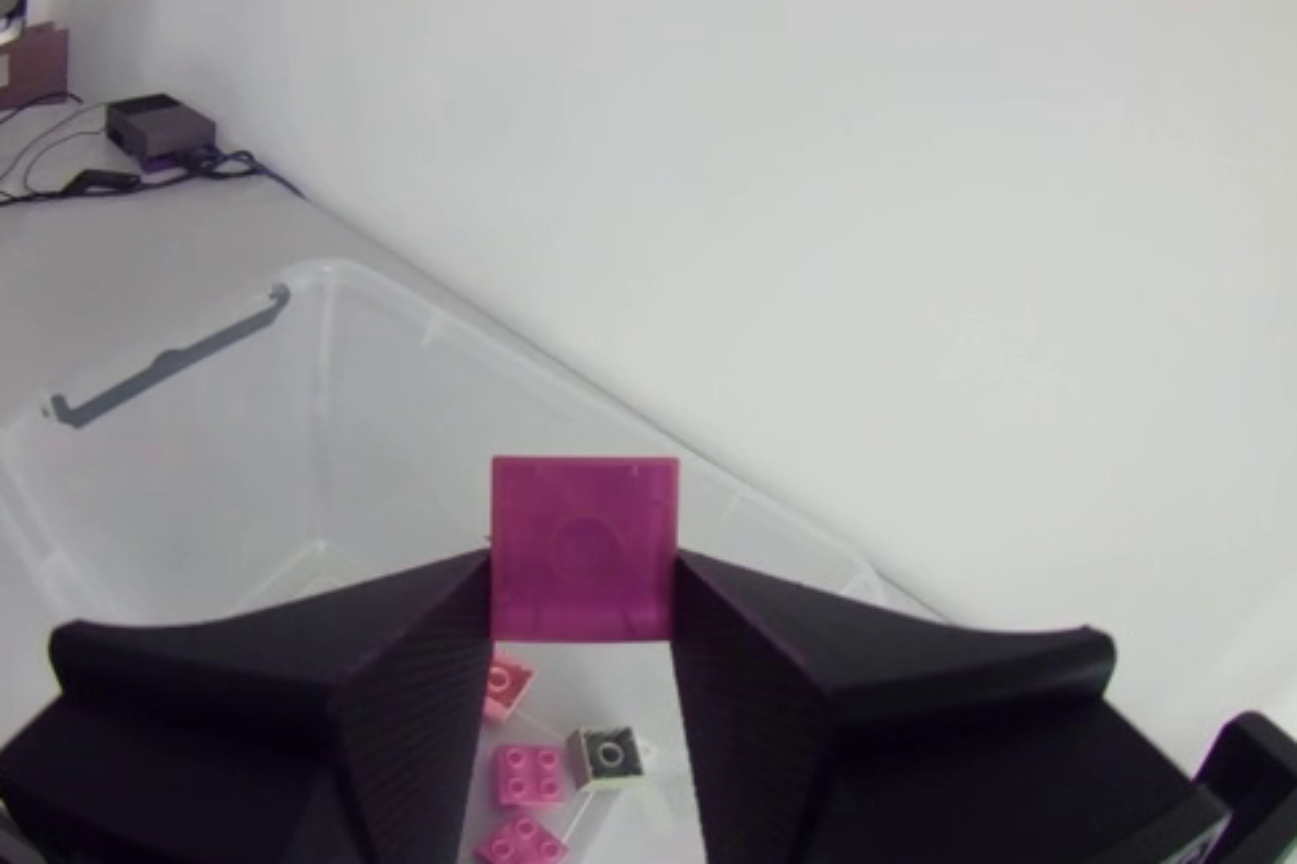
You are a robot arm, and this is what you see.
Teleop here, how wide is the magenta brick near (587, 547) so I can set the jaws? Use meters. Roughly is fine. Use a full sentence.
The magenta brick near (587, 547) measures 0.03 m across.
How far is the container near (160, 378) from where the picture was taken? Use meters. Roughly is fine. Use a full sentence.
The container near (160, 378) sits 0.20 m from the camera.
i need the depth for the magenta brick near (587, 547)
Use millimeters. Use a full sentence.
The magenta brick near (587, 547) sits 99 mm from the camera.
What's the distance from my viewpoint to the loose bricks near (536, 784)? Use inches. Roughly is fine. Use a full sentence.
The estimated depth of the loose bricks near (536, 784) from the camera is 10 in.
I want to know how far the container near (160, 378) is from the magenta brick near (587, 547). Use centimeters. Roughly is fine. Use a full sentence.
The distance from the container near (160, 378) to the magenta brick near (587, 547) is 20 cm.
